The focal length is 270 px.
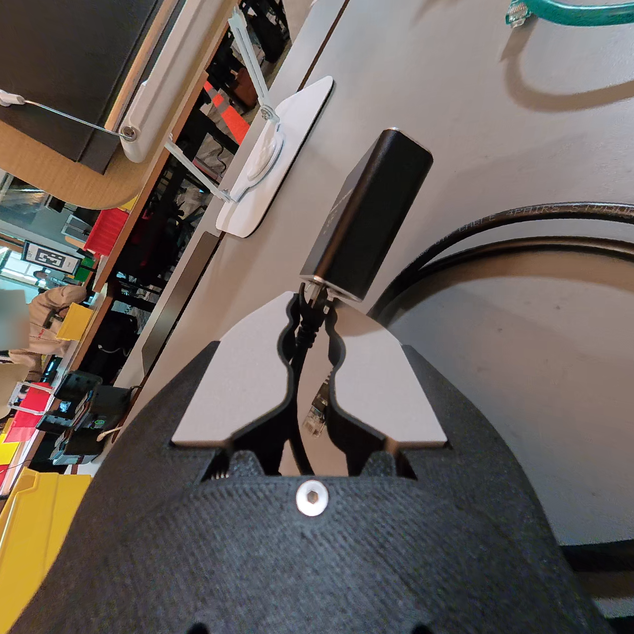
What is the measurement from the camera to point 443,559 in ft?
0.140

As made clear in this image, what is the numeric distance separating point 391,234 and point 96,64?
11.64 inches

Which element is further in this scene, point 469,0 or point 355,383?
point 469,0

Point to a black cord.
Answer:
(514, 215)

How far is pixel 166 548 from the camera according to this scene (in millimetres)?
44

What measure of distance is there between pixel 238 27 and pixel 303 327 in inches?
13.94

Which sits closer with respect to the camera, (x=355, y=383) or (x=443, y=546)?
(x=443, y=546)

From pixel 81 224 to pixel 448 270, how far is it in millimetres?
3483

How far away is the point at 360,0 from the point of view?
353 millimetres

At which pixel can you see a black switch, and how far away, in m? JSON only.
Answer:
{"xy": [369, 219], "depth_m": 0.092}

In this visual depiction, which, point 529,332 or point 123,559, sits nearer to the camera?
point 123,559

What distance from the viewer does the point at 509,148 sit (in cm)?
14.0

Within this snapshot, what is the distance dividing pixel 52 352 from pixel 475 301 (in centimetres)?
270.9

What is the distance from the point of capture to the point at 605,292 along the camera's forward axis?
0.096 meters

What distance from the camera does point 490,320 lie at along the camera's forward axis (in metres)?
0.119

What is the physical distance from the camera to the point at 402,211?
93 mm

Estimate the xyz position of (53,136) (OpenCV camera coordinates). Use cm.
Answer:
(-21.5, -14.8, 21.8)

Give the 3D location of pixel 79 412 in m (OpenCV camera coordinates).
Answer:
(-0.364, 0.147, 0.408)

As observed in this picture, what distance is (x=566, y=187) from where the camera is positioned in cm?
11.6
